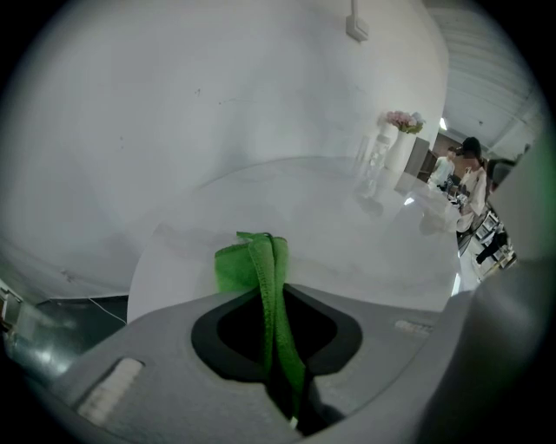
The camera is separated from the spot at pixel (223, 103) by 27.5 centimeters.
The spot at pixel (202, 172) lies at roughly 37.4 centimeters from the camera.
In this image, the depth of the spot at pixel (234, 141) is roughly 35.5 centimeters.
